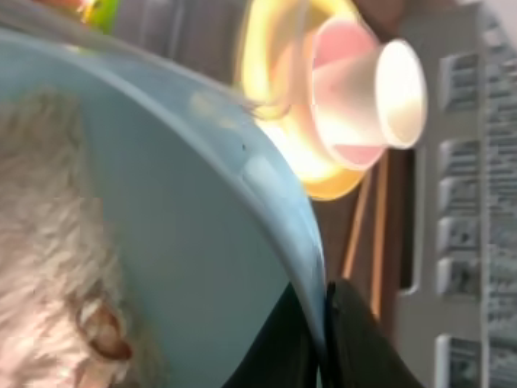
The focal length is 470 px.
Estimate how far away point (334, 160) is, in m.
0.351
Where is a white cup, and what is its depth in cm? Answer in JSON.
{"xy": [368, 87], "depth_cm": 31.4}
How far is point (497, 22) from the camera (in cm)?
57.1
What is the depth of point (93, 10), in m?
0.232
